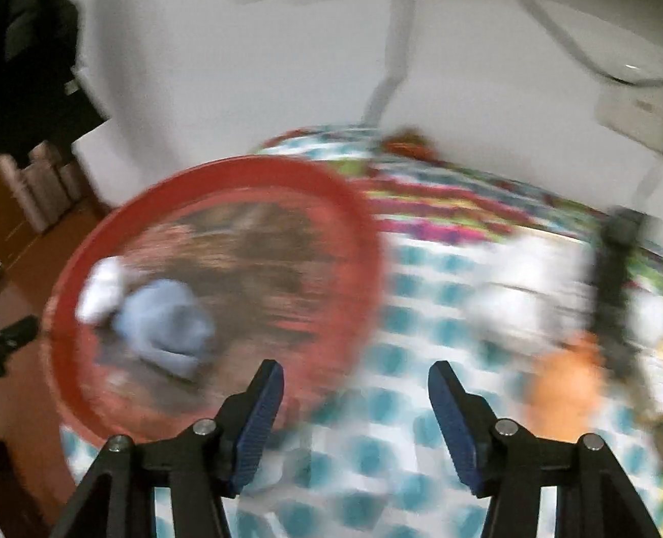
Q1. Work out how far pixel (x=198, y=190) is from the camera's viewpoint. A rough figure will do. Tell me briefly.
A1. 0.35 meters.

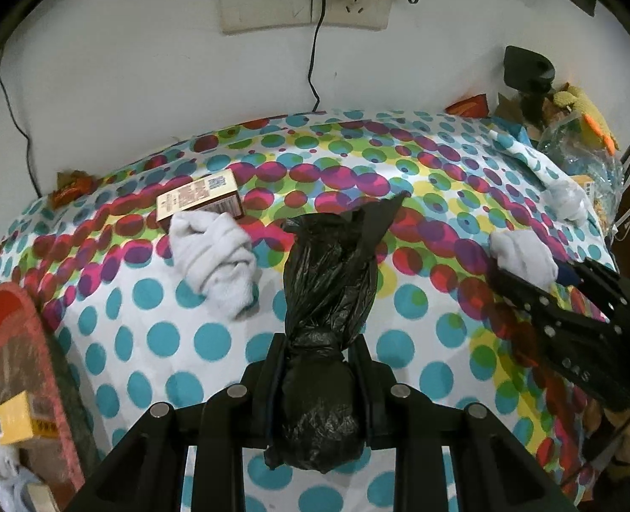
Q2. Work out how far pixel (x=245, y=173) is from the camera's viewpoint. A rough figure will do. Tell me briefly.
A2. 0.22 meters.

